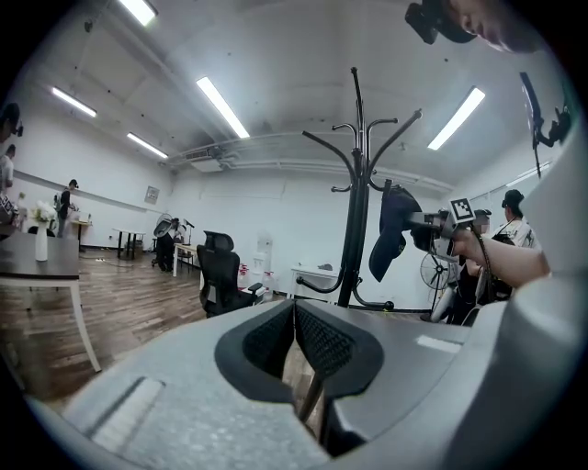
Tell me the distance from the camera to the cap at (391,229). Reply in plain English. The camera sees the cap at (391,229) at a depth of 32 cm.
Which is the closer of the two, the spot at pixel (308,232) or the rack at (353,229)? Reply in plain English. Between the spot at pixel (308,232) and the rack at (353,229), the lens is nearest to the rack at (353,229).
Is the gap between the camera and the spot at pixel (378,211) smaller than 200 cm? no
How far does the camera sit from the spot at pixel (178,189)? Reply in plain English. Relative to the camera, the spot at pixel (178,189) sits at a depth of 407 cm.
I wonder if the spot at pixel (206,178) is further away from the camera than the spot at pixel (190,136). yes
